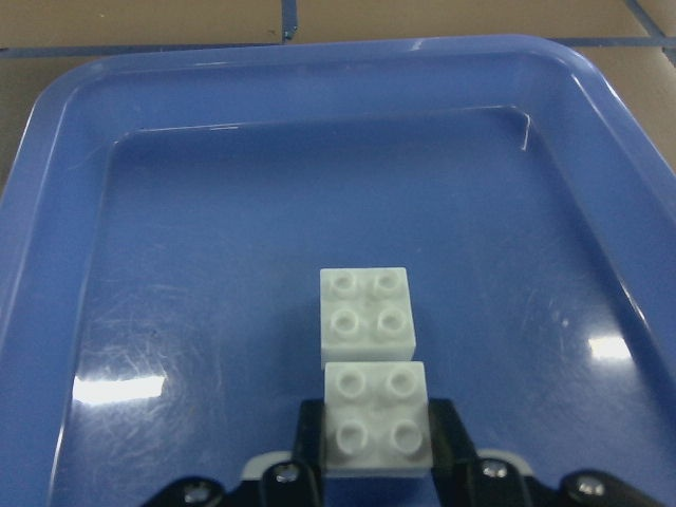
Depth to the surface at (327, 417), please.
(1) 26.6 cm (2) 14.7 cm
2
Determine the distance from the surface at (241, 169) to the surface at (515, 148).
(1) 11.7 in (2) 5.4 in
2
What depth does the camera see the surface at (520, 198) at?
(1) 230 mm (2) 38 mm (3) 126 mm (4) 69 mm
1
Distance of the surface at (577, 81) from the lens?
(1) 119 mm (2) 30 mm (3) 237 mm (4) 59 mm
3
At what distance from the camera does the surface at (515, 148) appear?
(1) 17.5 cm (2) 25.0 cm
2
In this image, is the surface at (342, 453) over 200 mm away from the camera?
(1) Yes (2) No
2
